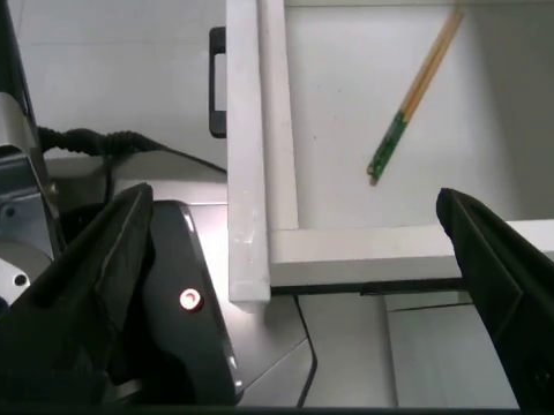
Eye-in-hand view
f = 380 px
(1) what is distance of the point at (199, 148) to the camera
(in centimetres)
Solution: 78.4cm
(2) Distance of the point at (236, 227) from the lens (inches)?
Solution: 7.0in
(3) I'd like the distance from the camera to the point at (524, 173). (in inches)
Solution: 14.6in
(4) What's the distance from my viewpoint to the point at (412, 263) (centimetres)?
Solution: 23.3cm
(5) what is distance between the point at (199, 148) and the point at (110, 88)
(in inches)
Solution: 10.2in
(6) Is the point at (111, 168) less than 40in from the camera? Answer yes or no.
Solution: yes
